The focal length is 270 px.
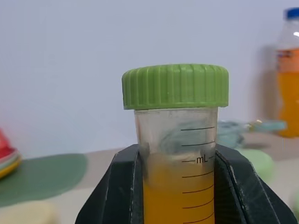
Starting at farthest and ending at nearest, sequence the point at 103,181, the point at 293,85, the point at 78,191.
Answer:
1. the point at 293,85
2. the point at 78,191
3. the point at 103,181

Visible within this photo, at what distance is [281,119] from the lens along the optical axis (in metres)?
0.557

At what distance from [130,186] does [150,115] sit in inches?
0.90

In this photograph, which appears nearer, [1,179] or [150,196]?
[150,196]

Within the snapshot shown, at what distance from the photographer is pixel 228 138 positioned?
18.11 inches

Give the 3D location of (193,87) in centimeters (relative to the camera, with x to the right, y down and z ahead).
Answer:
(1.2, -0.7, 7.8)

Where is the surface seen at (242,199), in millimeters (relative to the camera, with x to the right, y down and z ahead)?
(22, 21, 64)

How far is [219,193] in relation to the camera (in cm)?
8.2

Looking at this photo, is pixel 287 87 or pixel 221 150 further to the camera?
pixel 287 87

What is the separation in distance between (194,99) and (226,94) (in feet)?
0.048

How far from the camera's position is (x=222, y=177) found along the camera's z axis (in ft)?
0.255

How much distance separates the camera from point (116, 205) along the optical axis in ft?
0.211

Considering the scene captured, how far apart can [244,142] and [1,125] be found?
0.507 meters

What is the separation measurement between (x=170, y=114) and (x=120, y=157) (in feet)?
0.073

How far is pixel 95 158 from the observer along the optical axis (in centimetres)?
56.1

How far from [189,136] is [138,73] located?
24 millimetres

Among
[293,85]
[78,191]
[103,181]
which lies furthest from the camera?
[293,85]

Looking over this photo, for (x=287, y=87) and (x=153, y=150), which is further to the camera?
(x=287, y=87)

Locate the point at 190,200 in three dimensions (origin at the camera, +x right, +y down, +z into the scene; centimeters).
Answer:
(1.3, 2.8, 8.4)

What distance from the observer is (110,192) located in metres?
0.069

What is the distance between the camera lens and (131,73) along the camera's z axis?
82 millimetres

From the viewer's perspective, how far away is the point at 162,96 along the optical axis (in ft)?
0.255
